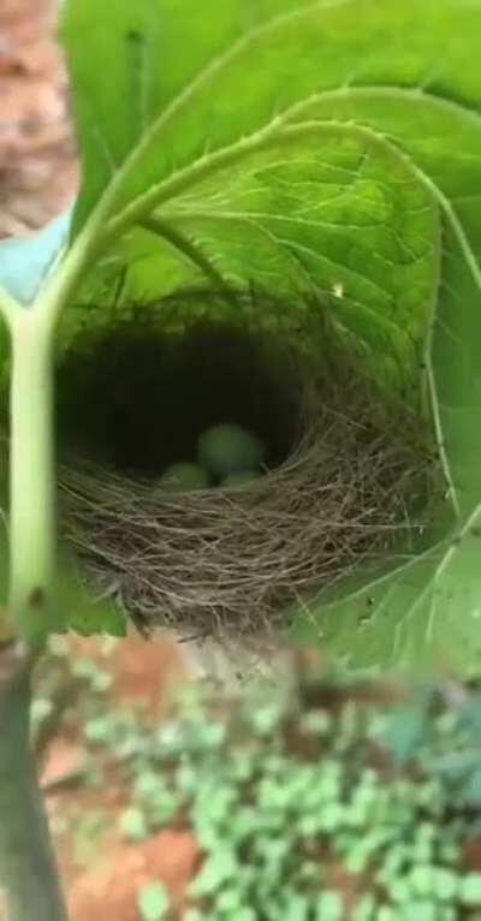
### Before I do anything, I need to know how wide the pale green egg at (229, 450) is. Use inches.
Approximately 0.5 in.

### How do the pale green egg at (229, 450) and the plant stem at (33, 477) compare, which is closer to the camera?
The plant stem.

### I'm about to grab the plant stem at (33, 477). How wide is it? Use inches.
Approximately 0.3 in.

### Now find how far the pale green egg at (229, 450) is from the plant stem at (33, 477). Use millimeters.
Approximately 117 mm.

